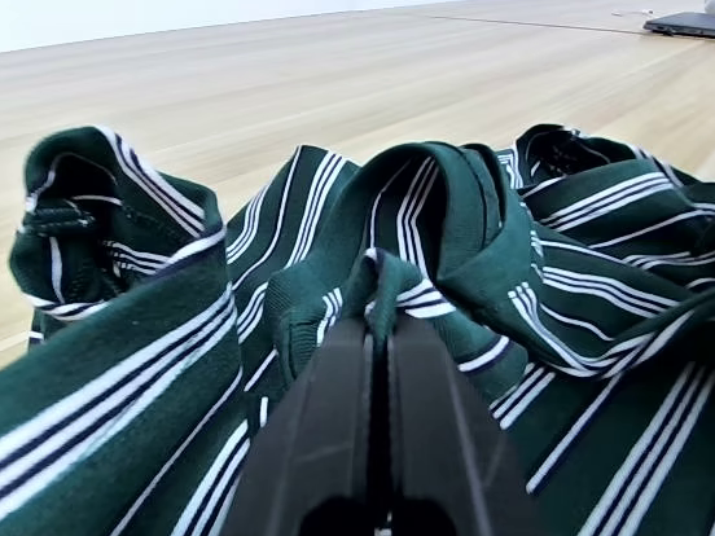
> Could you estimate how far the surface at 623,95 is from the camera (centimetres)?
Its depth is about 37.6 centimetres.
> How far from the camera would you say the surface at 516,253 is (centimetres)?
13.7 centimetres or so.
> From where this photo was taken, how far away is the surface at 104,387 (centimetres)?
The surface at 104,387 sits about 8.0 centimetres away.
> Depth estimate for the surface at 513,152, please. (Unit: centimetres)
Its depth is about 21.4 centimetres.
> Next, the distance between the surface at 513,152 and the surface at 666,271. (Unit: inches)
The distance is about 3.8 inches.
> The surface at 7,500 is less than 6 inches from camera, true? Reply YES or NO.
YES
